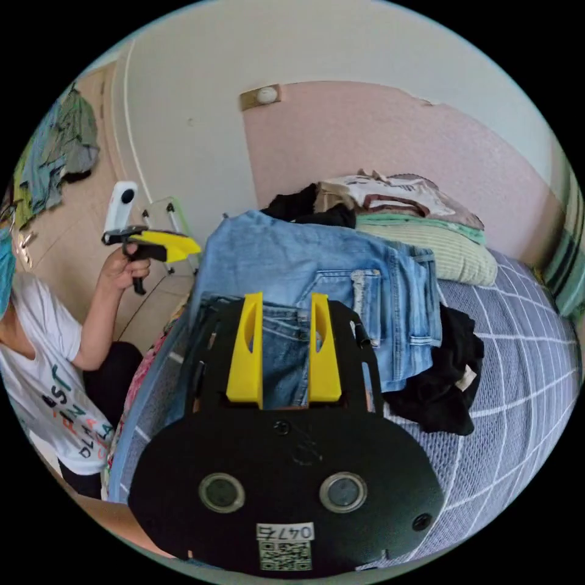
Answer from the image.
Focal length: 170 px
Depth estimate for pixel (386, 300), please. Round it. about 32cm
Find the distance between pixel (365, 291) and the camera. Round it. about 33cm
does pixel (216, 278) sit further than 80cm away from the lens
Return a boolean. false
